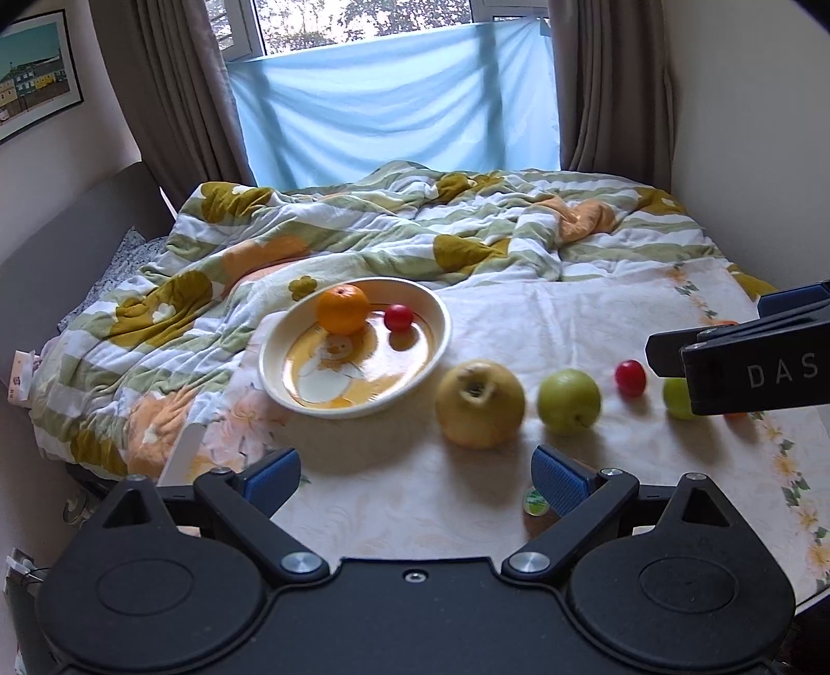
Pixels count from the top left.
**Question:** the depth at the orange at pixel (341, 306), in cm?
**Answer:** 38.7 cm

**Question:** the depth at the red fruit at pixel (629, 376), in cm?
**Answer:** 30.0 cm

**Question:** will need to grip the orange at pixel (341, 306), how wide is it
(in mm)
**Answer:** 55 mm

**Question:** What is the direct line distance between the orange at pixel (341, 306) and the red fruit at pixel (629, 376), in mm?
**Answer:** 284 mm

